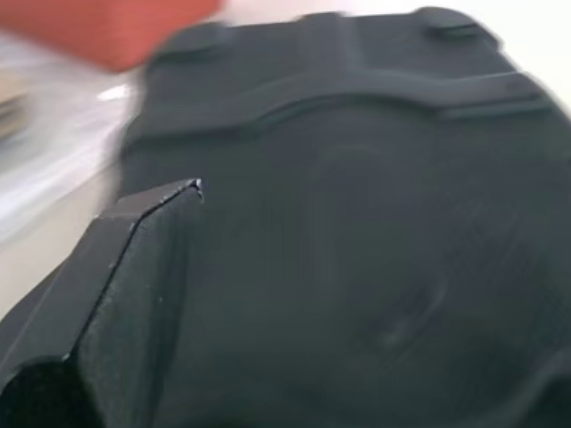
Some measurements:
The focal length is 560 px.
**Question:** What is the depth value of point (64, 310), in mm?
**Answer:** 66 mm.

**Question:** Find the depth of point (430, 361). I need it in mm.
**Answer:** 120 mm.

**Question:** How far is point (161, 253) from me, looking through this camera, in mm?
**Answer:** 85 mm.

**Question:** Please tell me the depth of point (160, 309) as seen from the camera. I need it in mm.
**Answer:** 83 mm.

